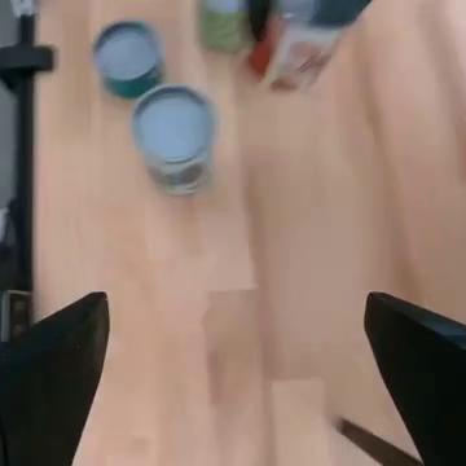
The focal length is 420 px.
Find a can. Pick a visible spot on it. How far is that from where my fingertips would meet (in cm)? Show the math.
Where the fingertips would meet: at (245, 308), depth ≈ 10.9 cm
Can: at (127, 53), depth ≈ 39.3 cm
Forward = object depth - fingertip depth = 39.3 - 10.9 = 28.4 cm
Right of the fingertips ≈ -8.3 cm
Down from the fingertips ≈ -18.9 cm
Straight-line distance = sqrt(forward^2 + right^2 + down^2) = sqrt(28.4^2 + (-8.3)^2 + (-18.9)^2) = 35.1 cm
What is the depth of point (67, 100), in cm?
41.4
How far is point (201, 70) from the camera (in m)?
0.420
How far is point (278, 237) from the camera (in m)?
0.381
